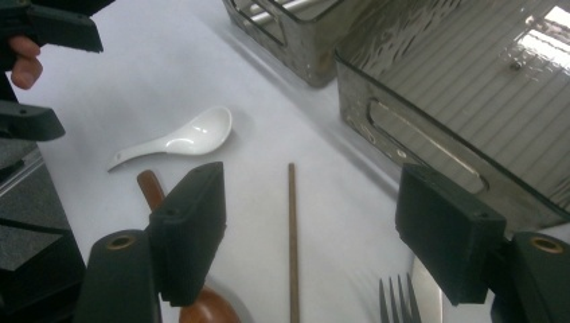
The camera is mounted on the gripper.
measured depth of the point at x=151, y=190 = 9.9 inches.
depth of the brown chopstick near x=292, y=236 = 8.6 inches.
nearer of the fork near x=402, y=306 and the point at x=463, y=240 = The point at x=463, y=240.
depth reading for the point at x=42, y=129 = 6.2 inches.
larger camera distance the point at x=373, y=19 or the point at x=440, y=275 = The point at x=373, y=19.
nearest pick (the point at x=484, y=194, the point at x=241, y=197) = The point at x=484, y=194.
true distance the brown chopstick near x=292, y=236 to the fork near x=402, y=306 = 3.4 inches.
